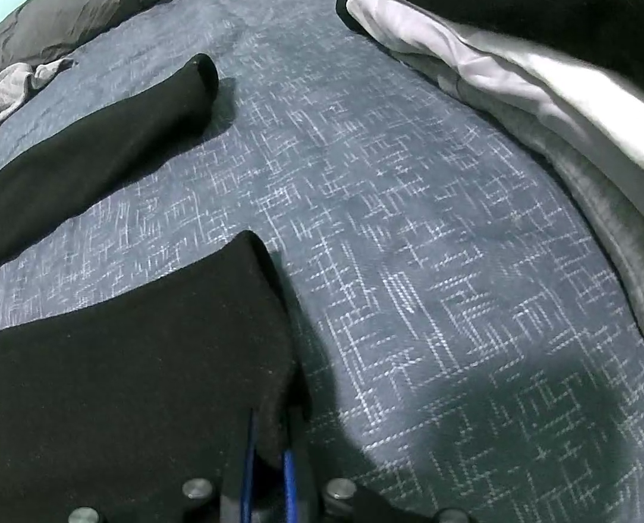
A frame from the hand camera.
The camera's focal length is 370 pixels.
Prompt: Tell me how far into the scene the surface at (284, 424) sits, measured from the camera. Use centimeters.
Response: 11 cm.

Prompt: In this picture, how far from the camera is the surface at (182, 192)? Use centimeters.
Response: 22 cm.

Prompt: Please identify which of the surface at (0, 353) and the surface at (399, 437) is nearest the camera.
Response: The surface at (399, 437).

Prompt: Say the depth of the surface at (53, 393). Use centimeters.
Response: 15 cm.

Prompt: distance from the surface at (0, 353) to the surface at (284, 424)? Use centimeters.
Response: 21 cm.

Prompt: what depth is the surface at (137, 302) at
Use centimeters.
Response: 17 cm.

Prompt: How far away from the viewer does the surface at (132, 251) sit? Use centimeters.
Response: 21 cm.

